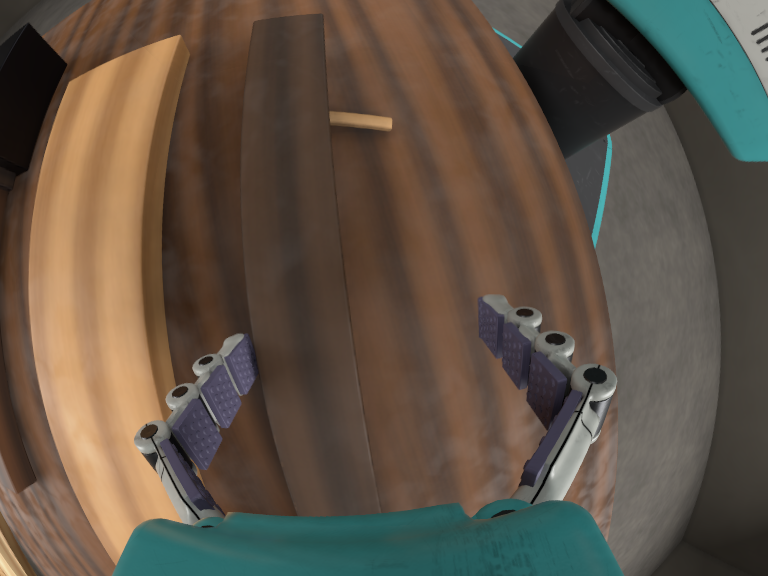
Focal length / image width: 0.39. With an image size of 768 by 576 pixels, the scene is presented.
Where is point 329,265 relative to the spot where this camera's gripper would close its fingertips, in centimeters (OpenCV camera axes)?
(-1.6, -3.5, -0.4)

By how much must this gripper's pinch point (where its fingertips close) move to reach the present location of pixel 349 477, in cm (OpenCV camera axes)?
(-0.8, 7.9, -0.6)

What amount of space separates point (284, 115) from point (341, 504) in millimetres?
219

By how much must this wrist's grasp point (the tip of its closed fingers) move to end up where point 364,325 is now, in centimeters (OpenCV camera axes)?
(-0.2, -0.1, 3.7)

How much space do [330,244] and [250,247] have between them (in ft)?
0.131

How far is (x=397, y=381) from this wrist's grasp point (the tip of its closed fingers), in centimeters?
5.6

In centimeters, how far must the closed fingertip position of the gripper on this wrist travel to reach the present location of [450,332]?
7.2

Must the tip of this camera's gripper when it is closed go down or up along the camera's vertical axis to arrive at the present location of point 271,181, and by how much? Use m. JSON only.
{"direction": "up", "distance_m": 0.078}

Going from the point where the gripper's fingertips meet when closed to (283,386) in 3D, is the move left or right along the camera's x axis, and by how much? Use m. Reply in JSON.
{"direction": "left", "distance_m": 0.039}

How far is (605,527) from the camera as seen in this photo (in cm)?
22.4

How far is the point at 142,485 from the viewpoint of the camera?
12.4cm

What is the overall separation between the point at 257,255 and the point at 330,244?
3.6cm

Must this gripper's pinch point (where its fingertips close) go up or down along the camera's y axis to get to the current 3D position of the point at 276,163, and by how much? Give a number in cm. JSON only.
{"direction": "up", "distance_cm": 8.8}

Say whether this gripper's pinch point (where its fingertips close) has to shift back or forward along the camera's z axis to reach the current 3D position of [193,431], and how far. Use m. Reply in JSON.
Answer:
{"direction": "back", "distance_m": 0.063}

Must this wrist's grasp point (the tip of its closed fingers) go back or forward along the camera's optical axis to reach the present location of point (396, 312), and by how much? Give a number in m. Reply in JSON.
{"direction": "forward", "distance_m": 0.041}

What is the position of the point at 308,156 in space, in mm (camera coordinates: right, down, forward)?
(-39, -68, 143)

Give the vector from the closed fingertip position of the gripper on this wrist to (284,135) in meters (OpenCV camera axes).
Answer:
(-0.043, -0.105, -0.007)

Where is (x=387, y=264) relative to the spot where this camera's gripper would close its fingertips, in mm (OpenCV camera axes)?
(12, -39, 42)

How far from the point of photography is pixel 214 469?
160 millimetres

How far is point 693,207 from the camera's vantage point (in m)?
0.920
